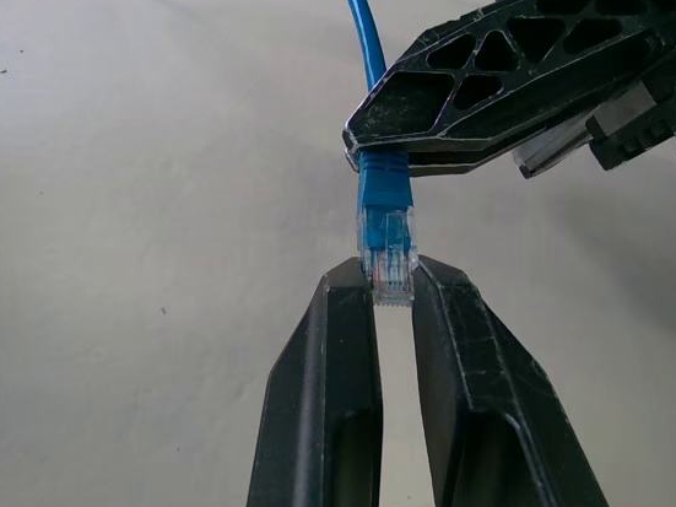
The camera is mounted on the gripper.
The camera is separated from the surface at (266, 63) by 20.7 cm.
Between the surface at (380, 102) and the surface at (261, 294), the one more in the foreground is the surface at (380, 102).
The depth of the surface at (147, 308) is 14.1 cm.
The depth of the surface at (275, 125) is 18.6 cm.
